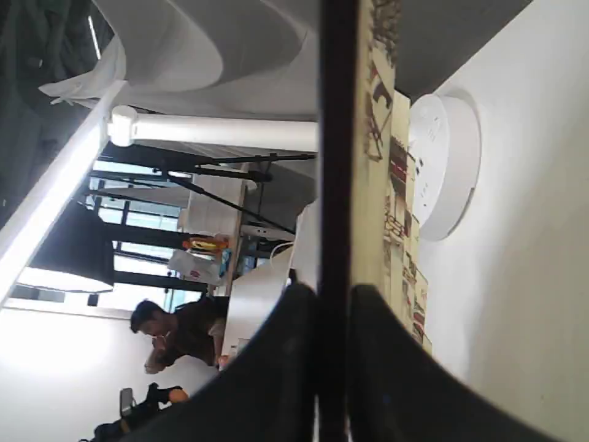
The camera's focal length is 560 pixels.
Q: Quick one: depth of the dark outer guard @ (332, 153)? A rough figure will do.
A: The dark outer guard @ (332, 153) has a depth from the camera of 9 centimetres.
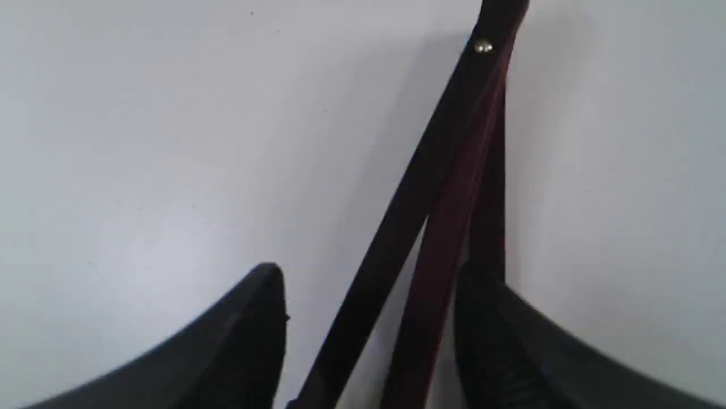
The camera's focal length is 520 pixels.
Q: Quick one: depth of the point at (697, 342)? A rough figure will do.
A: The point at (697, 342) has a depth from the camera of 14 centimetres.
